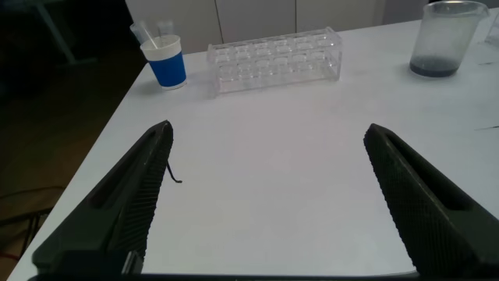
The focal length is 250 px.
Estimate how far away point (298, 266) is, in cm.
23.4
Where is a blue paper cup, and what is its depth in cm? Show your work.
Location: (165, 59)
Endpoints: (159, 37), (167, 89)
Apparent span = sqrt((167 - 159)^2 + (89 - 37)^2) = 53 px
Real span: about 10.0 cm
Depth = focal length * real span / apparent span = 250 * 10.0 / 53 = 47.2 cm
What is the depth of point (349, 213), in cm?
26.7
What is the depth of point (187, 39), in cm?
129.1
